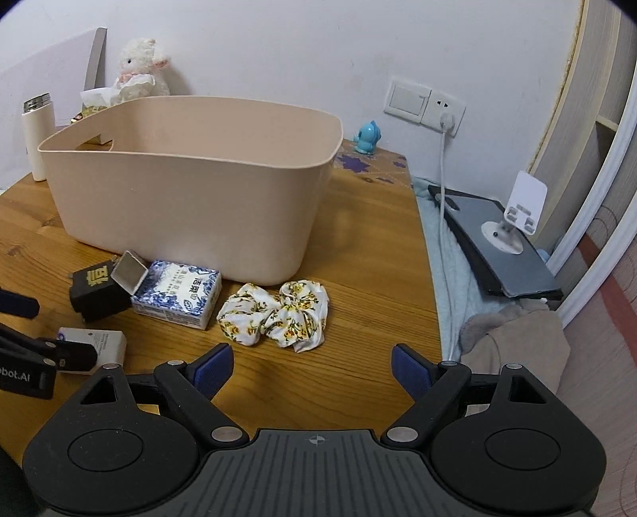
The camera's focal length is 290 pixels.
distance from camera to the gold character at (97, 276) (inches)?
7.7 inches
closer one? the beige plastic bin at (191, 187) / the plush lamb at (141, 68)
The beige plastic bin
If I'm looking through this camera, how far away is the blue toy at (368, 137) (inches)?
21.4 inches
Report the depth value at the floral scrunchie at (279, 314). [inches]
8.5 inches
Where along the depth axis is the blue-and-white tissue box at (179, 294), counting from the camera (inches)?
8.3 inches
